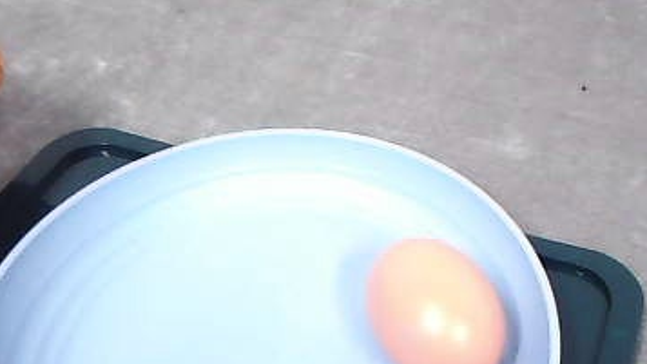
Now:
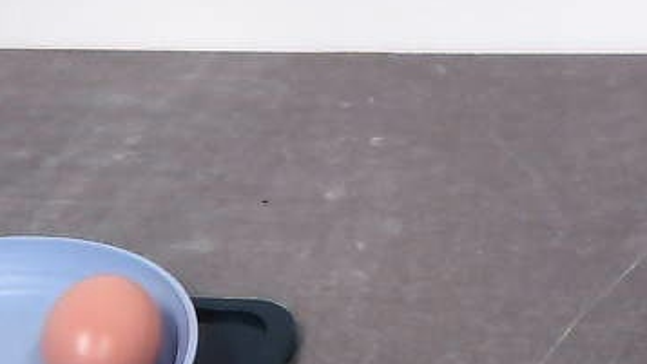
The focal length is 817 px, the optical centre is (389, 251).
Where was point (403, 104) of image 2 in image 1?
out of view
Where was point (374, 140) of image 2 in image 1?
out of view
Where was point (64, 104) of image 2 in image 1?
out of view
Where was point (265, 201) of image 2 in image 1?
[585, 89]
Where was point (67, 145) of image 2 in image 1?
out of view
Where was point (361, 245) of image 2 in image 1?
out of view
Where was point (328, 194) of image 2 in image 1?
out of view
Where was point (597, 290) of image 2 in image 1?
out of view
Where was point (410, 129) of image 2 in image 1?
out of view
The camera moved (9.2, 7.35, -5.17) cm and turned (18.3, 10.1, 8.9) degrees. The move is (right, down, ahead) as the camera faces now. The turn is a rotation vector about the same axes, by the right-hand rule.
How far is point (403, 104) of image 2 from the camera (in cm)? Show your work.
Same point in image 1: out of view, so can't triangulate
Depth by eye ≈ 60.5 cm
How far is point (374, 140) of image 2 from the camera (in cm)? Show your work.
Same point in image 1: out of view, so can't triangulate
Depth by eye ≈ 54.8 cm
